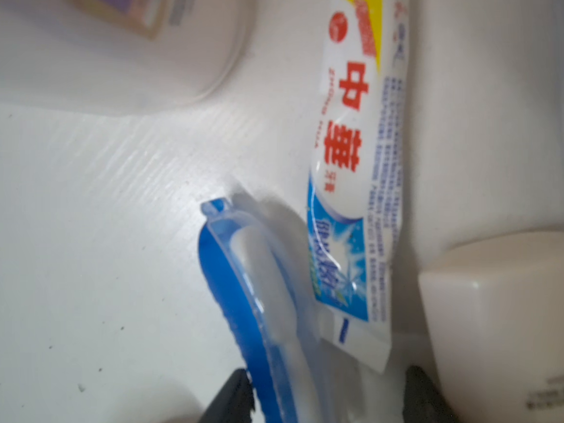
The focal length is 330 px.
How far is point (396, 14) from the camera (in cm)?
8.0
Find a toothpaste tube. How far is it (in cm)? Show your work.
Pixel: (359, 128)
Opposite edges: (315, 140), (402, 144)
Apparent size = √((402 - 315)² + (144 - 140)²) = 87 px
Actual size ≈ 2.3 cm
Distance = focal length · actual size / apparent size = 330 · 2.3 / 87 = 8.7 cm
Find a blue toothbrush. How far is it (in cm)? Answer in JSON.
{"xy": [252, 279], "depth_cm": 8.0}
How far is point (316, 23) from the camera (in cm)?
9.1
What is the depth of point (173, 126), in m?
0.099
